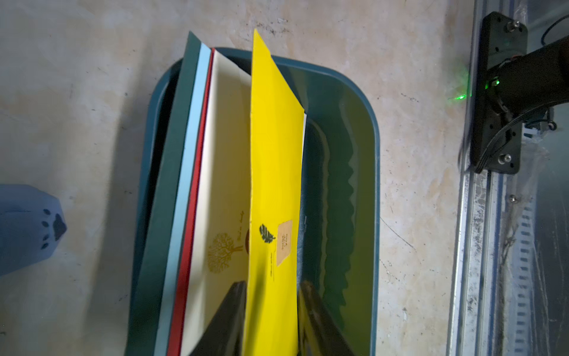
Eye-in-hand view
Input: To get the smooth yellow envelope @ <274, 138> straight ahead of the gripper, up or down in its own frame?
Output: up
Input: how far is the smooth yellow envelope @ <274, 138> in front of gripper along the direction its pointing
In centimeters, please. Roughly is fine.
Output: 3
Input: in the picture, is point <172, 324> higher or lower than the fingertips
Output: Lower.
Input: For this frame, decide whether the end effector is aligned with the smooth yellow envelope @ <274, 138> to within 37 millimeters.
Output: No.
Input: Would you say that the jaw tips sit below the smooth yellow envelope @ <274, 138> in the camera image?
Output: Yes.
